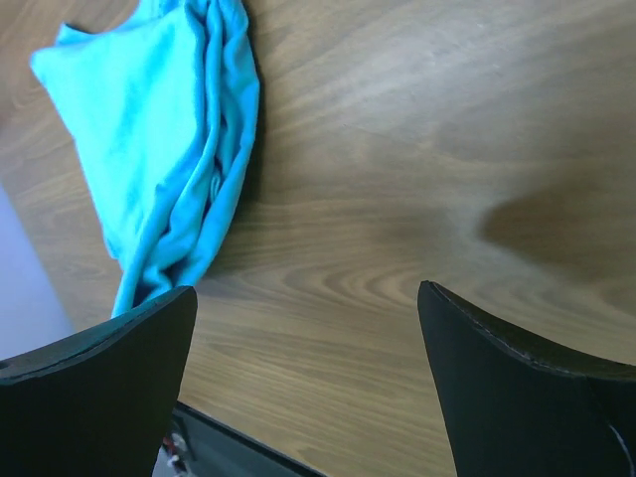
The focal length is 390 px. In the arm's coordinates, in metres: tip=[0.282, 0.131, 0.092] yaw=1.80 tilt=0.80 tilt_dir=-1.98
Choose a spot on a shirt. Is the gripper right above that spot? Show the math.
Shirt: pixel (223, 171)
Spot straight below the gripper: (388, 239)
Offset right in the image ≈ -0.082 m
Offset up in the image ≈ 0.027 m
Image right, in the arm's axes = (cos(yaw), sin(yaw)) = (cos(1.80), sin(1.80)) = (-0.227, 0.974)
Image up, in the arm's axes = (-sin(yaw), cos(yaw)) = (-0.974, -0.227)
Move = offset right × image right + offset up × image up = -0.082 × (-0.227, 0.974) + 0.027 × (-0.974, -0.227) = (-0.008, -0.086) m
Target = tip + move = (0.282, 0.131) + (-0.008, -0.086) = (0.274, 0.045) m
Distance to move = √((-0.008)² + (-0.086)²) = 0.086 m
Lined up (within 0.02 m)? 0.086 ≥ 0.02, so no
